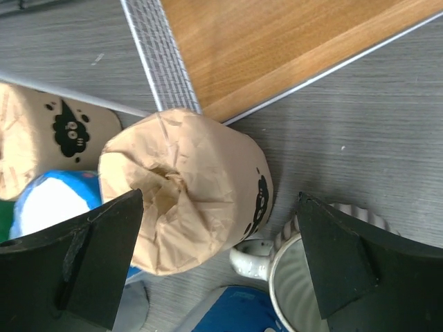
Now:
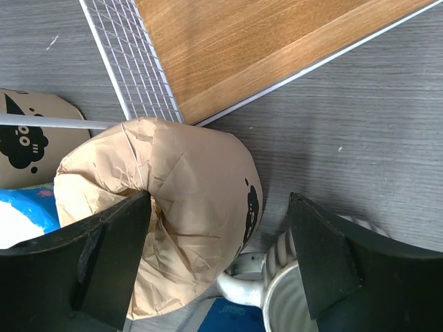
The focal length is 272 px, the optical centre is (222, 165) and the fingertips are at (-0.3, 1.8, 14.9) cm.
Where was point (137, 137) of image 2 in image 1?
[169, 122]
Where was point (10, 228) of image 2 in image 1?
[59, 200]
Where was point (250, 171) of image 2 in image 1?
[262, 166]
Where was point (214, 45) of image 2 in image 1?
[234, 59]
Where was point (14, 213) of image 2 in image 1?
[64, 188]
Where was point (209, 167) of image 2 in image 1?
[225, 149]
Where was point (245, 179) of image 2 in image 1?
[256, 168]
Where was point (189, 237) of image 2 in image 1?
[207, 203]
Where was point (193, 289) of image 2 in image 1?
[209, 247]
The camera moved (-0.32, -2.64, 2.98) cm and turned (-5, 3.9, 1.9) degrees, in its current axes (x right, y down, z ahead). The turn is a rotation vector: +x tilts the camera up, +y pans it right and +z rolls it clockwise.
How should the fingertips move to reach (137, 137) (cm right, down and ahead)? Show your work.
In image 1: (169, 122)
Lens distortion: small
Without the rotation = (169, 122) rotated by (5, -3.9, -1.9) degrees = (146, 99)
Parallax in y = 99 - 137 = -38 px
Pixels from centre = 99 - 165 = -66 px
Depth = (focal length · move down - pixels from centre · move ahead) / parallax = (272 · (-2.64) - (-66) · 2.98) / (-38) = (-718.08 - (-196.68)) / (-38) = -521.4 / (-38) = 13.7 cm
Right of the camera = (x - centre x) · depth / focal length = (137 - 222) · 13.7 / 272 = -4.3 cm
Down from the camera = (y - centre y) · depth / focal length = (137 - 165) · 13.7 / 272 = -1.4 cm
From the fingertips = (right, down, depth) - fingertips = (-4.3, -1.4, 13.7) - (-0.3, 1.8, 14.9) = (-4.0, -3.2, -1.2) cm
Is that point where the fingertips would close? no
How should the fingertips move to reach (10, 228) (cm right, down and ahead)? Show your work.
In image 1: (59, 200)
Lens distortion: small
Without the rotation = (59, 200) rotated by (5, -3.9, -1.9) degrees = (35, 183)
Parallax in y = 183 - 228 = -45 px
Pixels from centre = 183 - 165 = 18 px
Depth = (focal length · move down - pixels from centre · move ahead) / parallax = (272 · (-2.64) - 18 · 2.98) / (-45) = (-718.08 - 53.64) / (-45) = -771.72 / (-45) = 17.1 cm
Right of the camera ≈ -13.5 cm
Down from the camera ≈ 4.0 cm
From the fingertips = (right, down, depth) - fingertips = (-13.5, 4.0, 17.1) - (-0.3, 1.8, 14.9) = (-13.2, 2.2, 2.2) cm
Is that point where the fingertips would close? no
